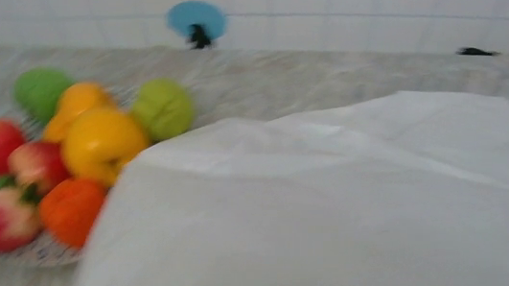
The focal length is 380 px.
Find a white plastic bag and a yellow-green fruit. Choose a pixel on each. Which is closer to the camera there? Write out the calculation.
White plastic bag: at (401, 230), depth ≈ 32.5 cm
Yellow-green fruit: at (164, 108), depth ≈ 38.5 cm
Compare the depths: 32.5 < 38.5
Closer: white plastic bag
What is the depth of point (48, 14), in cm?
57.3
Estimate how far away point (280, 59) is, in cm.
51.5
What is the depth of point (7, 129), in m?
0.391
